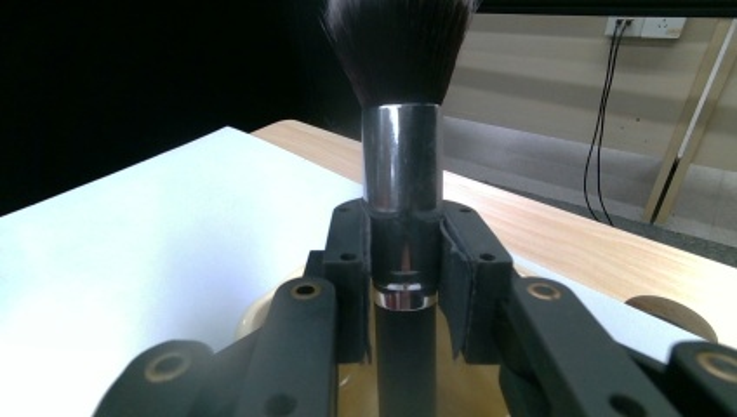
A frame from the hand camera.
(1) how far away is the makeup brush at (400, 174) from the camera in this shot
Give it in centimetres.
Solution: 9.0 centimetres
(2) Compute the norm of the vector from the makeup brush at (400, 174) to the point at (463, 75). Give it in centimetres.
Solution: 147.6 centimetres
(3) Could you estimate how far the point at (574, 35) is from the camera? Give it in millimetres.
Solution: 1112 millimetres
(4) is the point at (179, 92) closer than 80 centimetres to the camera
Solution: no
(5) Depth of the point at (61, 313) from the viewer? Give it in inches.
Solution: 11.0 inches
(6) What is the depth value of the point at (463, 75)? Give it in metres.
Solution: 1.435 metres
